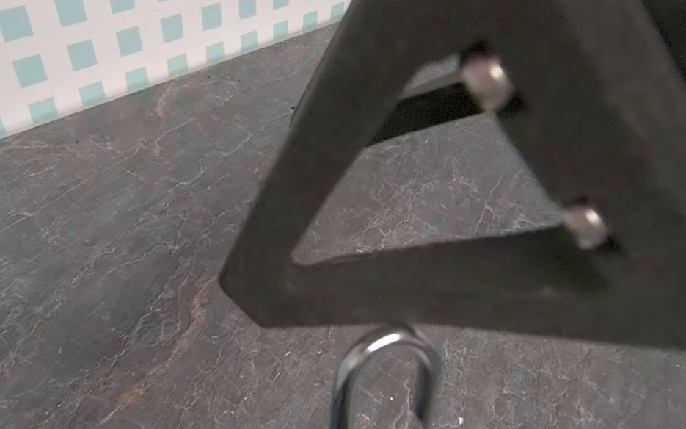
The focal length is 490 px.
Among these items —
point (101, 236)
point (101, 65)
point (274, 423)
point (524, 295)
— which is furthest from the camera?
point (101, 65)

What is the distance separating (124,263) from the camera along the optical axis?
39.7cm

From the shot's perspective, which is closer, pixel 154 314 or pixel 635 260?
pixel 635 260

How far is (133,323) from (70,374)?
0.054 meters

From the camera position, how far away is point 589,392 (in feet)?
1.231

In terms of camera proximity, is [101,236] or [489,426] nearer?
[489,426]

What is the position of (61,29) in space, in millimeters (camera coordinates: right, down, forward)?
(-316, -194, 517)

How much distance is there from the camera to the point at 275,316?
9.8 cm

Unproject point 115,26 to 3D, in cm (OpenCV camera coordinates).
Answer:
(-27.4, -21.1, 56.0)

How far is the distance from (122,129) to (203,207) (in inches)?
6.08

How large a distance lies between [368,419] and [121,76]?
1.618ft

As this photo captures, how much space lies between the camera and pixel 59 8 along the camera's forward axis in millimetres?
505

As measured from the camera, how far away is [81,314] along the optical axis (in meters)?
0.358

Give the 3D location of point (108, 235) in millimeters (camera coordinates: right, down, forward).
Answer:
(-208, 17, 414)

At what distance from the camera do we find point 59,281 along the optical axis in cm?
37.5

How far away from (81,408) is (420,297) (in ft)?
1.028

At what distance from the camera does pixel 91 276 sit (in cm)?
38.3

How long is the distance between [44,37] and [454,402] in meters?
0.531

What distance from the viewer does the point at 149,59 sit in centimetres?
61.3

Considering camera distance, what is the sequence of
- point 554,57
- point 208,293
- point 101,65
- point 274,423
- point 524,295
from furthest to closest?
point 101,65, point 208,293, point 274,423, point 524,295, point 554,57

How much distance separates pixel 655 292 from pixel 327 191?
0.146 feet

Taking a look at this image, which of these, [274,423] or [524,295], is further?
[274,423]

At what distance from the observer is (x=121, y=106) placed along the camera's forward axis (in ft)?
1.803
